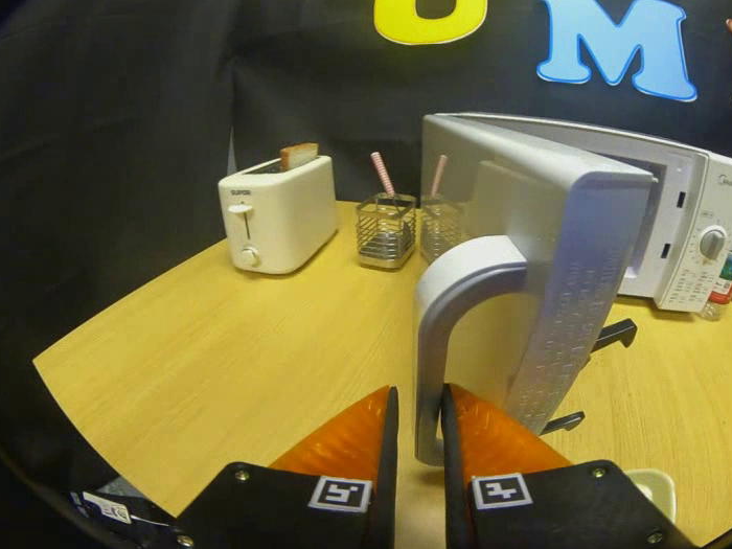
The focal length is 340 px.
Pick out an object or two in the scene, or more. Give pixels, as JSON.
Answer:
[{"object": "microwave door handle", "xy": [444, 325]}, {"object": "wire holders", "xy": [386, 233]}]

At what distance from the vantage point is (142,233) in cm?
72.8

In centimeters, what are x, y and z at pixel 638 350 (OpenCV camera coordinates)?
(29.4, 10.5, 28.1)

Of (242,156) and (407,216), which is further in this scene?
(242,156)

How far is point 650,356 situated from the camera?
0.270m

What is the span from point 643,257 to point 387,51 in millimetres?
709

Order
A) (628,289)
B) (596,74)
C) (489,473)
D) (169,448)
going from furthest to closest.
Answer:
1. (596,74)
2. (628,289)
3. (169,448)
4. (489,473)

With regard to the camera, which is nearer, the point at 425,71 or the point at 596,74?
the point at 596,74

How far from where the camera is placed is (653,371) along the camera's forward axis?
0.250 m

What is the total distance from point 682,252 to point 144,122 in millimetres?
1053

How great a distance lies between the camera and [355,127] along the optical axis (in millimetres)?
752

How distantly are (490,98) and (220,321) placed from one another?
0.680 metres

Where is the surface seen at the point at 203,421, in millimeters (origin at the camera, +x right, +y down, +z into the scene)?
(-156, 156, 264)

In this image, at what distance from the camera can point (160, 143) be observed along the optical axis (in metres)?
0.684

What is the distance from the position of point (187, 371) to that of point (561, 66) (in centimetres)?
84.0

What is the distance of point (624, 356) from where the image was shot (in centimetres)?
28.0

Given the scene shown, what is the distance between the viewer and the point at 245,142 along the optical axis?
2.932 feet

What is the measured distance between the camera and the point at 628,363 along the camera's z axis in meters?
0.270
